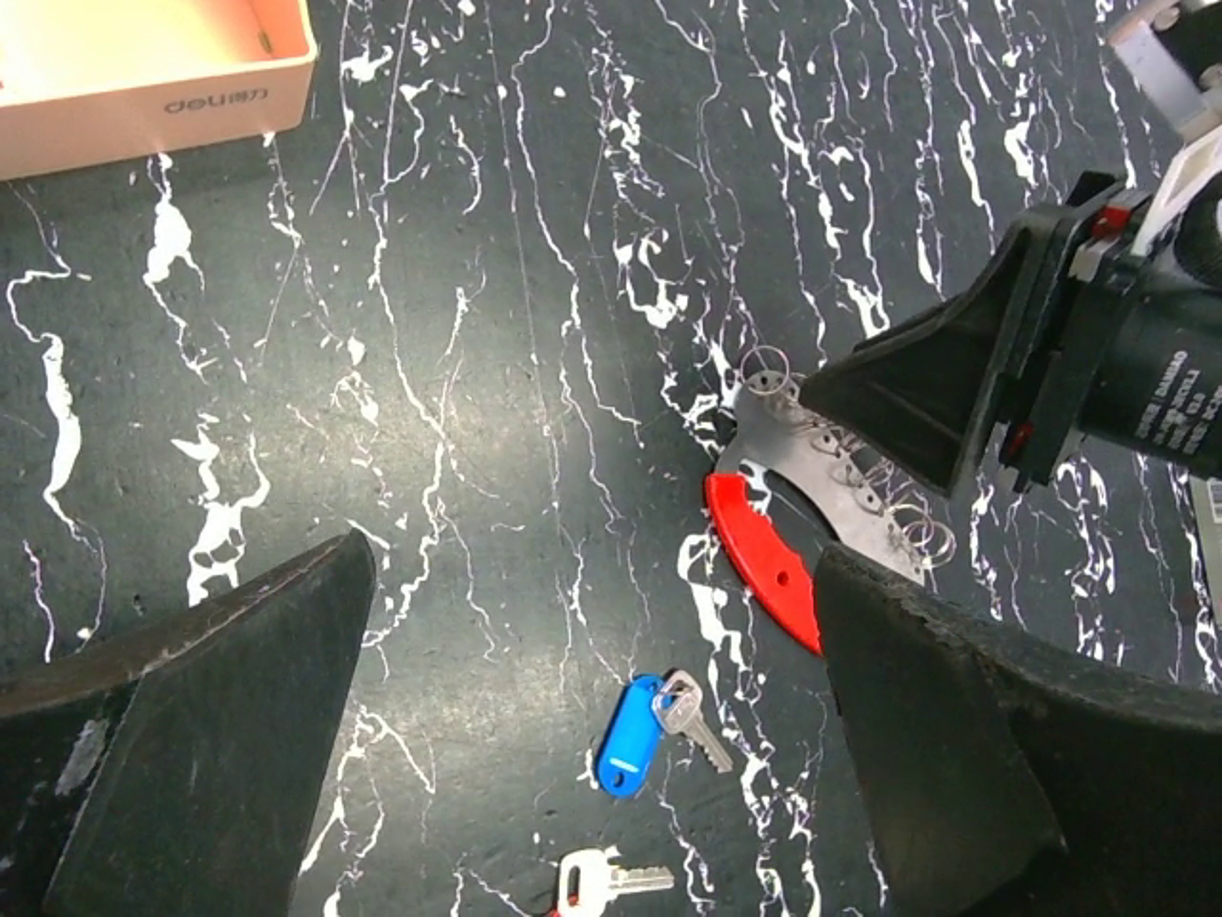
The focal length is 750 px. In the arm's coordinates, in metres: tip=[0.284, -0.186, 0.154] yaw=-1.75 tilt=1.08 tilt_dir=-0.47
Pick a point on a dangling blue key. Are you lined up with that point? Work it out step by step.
Dangling blue key: at (634, 734)
Going straight down, the gripper lands at: (410, 562)
Offset right in the image ≈ 0.092 m
Offset up in the image ≈ -0.069 m
Image right, in the arm's axes = (cos(yaw), sin(yaw)) = (cos(-1.75), sin(-1.75)) = (-0.178, -0.984)
Image up, in the arm's axes = (-sin(yaw), cos(yaw)) = (0.984, -0.178)
Move = offset right * image right + offset up * image up = 0.092 * (-0.178, -0.984) + (-0.069) * (0.984, -0.178) = (-0.084, -0.078) m
New position = tip + move = (0.284, -0.186) + (-0.084, -0.078) = (0.200, -0.264) m
Distance to move = sqrt((-0.084)^2 + (-0.078)^2) = 0.115 m
Lined up (within 0.02 m)? 0.115 >= 0.02, so no
